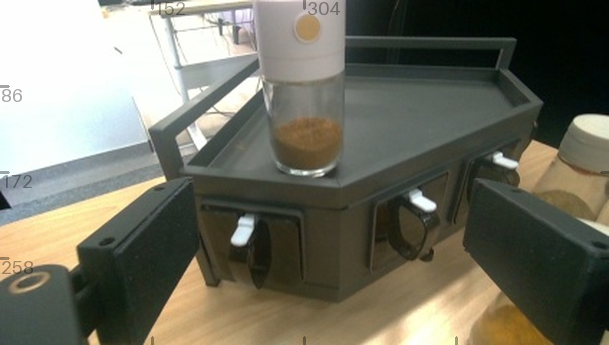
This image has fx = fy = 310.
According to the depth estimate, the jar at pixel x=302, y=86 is 0.201 m from the camera.
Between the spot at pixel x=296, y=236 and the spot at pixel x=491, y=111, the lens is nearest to the spot at pixel x=296, y=236.
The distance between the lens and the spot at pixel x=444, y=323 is 0.283 m.
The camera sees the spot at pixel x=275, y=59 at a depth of 0.194 m.
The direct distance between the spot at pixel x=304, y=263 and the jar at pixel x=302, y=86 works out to 0.141 m.
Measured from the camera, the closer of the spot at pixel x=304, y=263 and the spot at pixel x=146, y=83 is the spot at pixel x=304, y=263.
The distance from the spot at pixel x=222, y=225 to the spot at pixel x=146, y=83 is 2.736 m.
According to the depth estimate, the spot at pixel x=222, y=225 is 0.246 m from the camera.
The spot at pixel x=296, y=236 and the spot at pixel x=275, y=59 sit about 0.128 m from each other.
